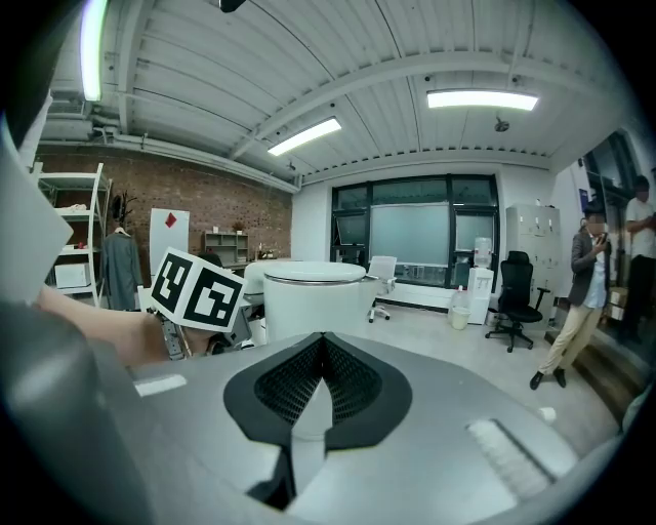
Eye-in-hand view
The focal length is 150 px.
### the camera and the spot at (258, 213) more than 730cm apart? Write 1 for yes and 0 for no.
0

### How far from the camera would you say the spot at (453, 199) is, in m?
around 2.366m

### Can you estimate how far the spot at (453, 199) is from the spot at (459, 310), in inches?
around 80.3in

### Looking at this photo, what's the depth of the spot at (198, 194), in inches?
around 81.6in

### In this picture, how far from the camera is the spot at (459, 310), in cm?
around 169.3cm

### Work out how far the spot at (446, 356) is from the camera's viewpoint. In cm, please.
around 121.3cm

